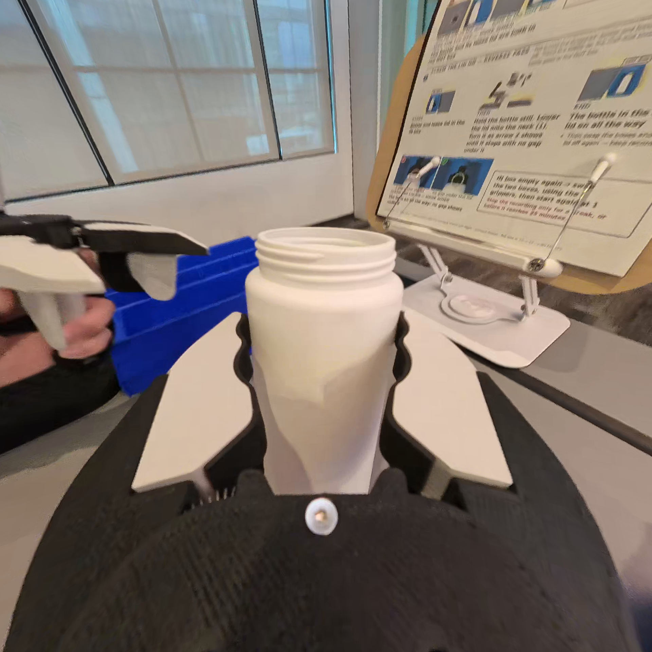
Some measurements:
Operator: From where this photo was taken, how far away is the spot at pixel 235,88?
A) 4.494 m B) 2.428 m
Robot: B
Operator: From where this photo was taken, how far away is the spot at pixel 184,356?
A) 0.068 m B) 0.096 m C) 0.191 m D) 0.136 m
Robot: B
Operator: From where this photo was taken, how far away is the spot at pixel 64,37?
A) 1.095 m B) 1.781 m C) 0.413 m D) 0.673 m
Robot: B
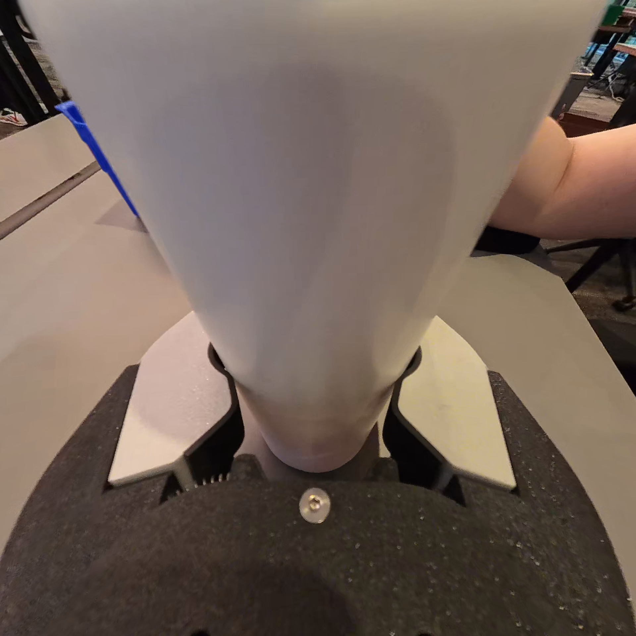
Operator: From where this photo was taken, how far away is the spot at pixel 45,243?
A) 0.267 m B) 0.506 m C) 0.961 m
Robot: A
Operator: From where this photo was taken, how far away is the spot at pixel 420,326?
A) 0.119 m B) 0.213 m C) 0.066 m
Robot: C
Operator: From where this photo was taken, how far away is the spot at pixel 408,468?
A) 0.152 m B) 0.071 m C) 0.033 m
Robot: B
